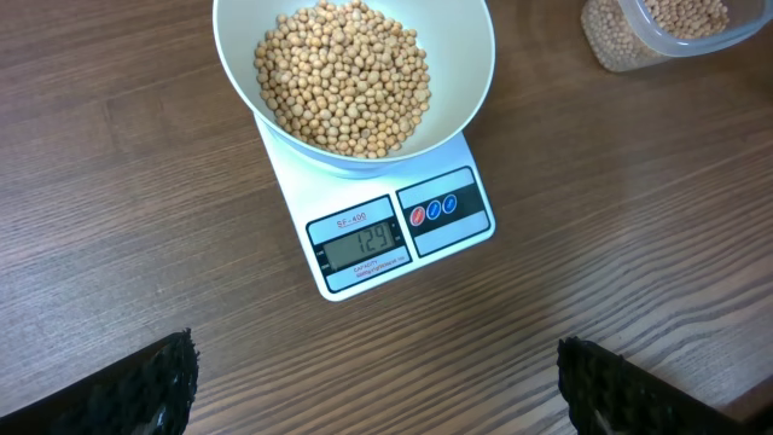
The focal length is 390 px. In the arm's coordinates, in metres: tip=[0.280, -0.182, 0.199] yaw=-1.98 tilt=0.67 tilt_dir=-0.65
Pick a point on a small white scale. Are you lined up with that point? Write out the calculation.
Small white scale: pixel (384, 222)
Where the gripper would land, going straight down: (335, 315)
Gap right in the image: about 0.034 m
Gap up in the image: about 0.069 m
Image right, in the arm's axes = (cos(yaw), sin(yaw)) = (cos(-1.98), sin(-1.98)) = (-0.398, -0.917)
Image up, in the arm's axes = (-sin(yaw), cos(yaw)) = (0.917, -0.398)
Move = gap right * image right + gap up * image up = 0.034 * (-0.398, -0.917) + 0.069 * (0.917, -0.398) = (0.050, -0.059) m
Goal = tip + move = (0.280, -0.182) + (0.050, -0.059) = (0.330, -0.241) m
Length of the move = sqrt(0.050^2 + (-0.059)^2) = 0.077 m
Lined up (within 0.02 m)? 0.077 >= 0.02, so no
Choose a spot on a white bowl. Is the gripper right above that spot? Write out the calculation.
White bowl: pixel (452, 23)
Where the gripper would land, going straight down: (335, 315)
Gap right in the image: about 0.070 m
Gap up in the image: about 0.203 m
Image right, in the arm's axes = (cos(yaw), sin(yaw)) = (cos(-1.98), sin(-1.98)) = (-0.398, -0.917)
Image up, in the arm's axes = (-sin(yaw), cos(yaw)) = (0.917, -0.398)
Move = gap right * image right + gap up * image up = 0.070 * (-0.398, -0.917) + 0.203 * (0.917, -0.398) = (0.158, -0.145) m
Goal = tip + move = (0.280, -0.182) + (0.158, -0.145) = (0.438, -0.327) m
Length of the move = sqrt(0.158^2 + (-0.145)^2) = 0.214 m
Lined up (within 0.02 m)? 0.214 >= 0.02, so no
